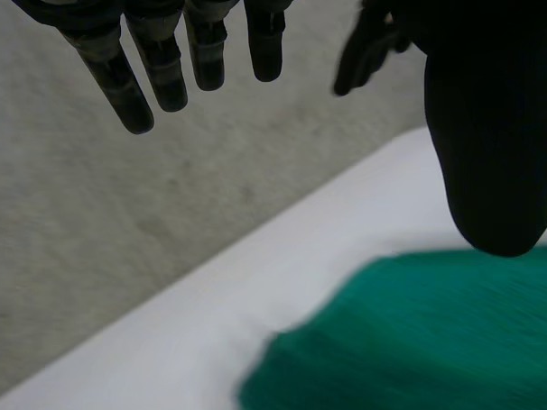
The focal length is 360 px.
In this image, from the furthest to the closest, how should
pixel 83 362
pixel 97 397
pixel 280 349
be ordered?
pixel 83 362 → pixel 97 397 → pixel 280 349

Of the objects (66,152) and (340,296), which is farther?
(66,152)

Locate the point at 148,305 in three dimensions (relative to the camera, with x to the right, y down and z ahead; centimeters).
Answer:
(-20.0, 16.2, 56.4)

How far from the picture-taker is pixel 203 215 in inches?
25.12

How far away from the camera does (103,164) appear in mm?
564

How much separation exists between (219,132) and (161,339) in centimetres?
37.4

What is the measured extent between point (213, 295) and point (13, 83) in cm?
41.7

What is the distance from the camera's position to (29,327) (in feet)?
1.70

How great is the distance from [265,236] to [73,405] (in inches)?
13.70

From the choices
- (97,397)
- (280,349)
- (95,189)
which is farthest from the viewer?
(95,189)

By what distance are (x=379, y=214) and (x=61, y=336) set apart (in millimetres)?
506

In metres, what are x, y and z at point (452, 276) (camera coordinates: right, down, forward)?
(0.143, 0.057, 0.278)

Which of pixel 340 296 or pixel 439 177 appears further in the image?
pixel 439 177

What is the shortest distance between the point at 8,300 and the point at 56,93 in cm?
31.2

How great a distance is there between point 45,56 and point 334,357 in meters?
0.57

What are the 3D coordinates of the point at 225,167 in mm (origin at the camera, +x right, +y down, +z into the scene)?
(-89, -70, 657)

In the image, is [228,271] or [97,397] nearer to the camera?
[97,397]

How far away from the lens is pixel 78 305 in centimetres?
54.8

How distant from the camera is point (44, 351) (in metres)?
0.53

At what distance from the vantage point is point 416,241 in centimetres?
35.0

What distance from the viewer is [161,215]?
1.983 feet

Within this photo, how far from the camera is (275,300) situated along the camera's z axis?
37.5 centimetres

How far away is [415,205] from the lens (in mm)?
432
